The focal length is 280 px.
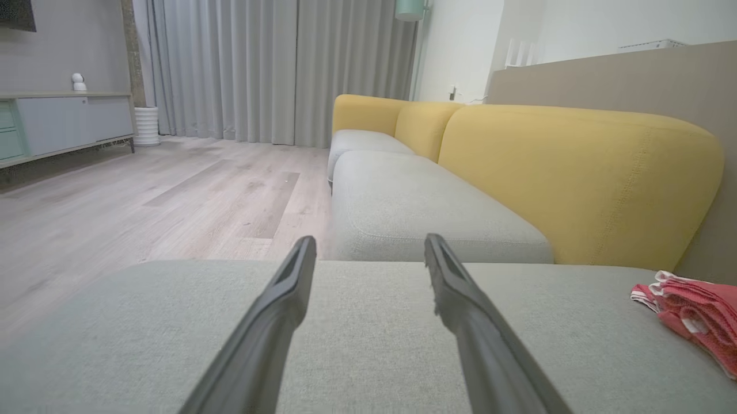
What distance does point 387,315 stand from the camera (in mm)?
339

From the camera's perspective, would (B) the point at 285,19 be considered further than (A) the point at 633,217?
Yes

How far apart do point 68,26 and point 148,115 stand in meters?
0.850

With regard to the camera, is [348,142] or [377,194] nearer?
[377,194]

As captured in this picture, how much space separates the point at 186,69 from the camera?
128.28 inches

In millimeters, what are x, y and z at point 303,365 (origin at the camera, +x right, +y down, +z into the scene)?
(-62, 139, 264)

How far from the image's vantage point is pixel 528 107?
1067 mm

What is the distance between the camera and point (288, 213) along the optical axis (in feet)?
5.169

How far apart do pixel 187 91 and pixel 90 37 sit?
111.3cm

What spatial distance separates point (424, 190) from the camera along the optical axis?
931 mm

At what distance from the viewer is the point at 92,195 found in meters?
1.506

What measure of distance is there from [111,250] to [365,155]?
3.759 feet

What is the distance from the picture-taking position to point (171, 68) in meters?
3.222

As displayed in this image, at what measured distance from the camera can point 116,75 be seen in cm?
259.5

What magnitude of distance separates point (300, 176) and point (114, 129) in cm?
155.8

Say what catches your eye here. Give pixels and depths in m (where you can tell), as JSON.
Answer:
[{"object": "low cabinet", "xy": [64, 124], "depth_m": 1.720}, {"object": "garment", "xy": [697, 313]}]

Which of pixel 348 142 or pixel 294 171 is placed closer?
pixel 348 142

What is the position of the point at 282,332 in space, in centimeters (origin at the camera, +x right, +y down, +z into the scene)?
(-2.2, 3.0, 7.3)
